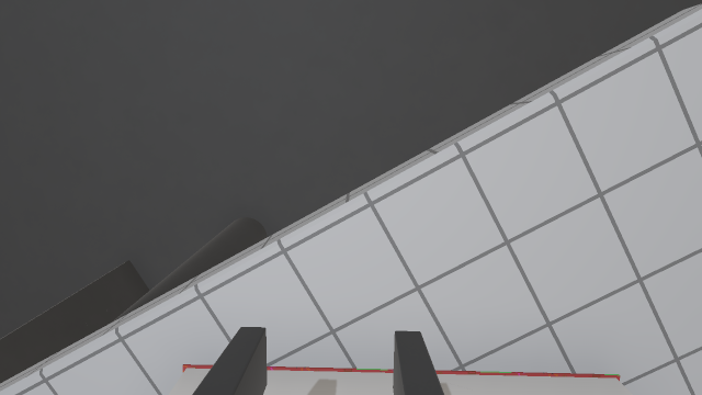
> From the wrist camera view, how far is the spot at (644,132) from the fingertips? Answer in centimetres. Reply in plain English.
Straight-line range from the fingertips to the spot at (644,132): 17.5 cm.
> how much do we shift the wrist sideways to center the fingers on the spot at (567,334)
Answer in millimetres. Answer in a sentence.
The left/right displacement of the spot at (567,334) relative to the tool tip is 115 mm right.
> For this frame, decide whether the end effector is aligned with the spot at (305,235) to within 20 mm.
no
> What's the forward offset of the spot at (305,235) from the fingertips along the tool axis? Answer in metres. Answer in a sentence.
The gripper's remaining advance to be level with the spot at (305,235) is 0.067 m.
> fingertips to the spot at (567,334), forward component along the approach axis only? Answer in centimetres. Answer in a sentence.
The spot at (567,334) lies ahead of the gripper tips, along the gripper axis, by 7.0 cm.
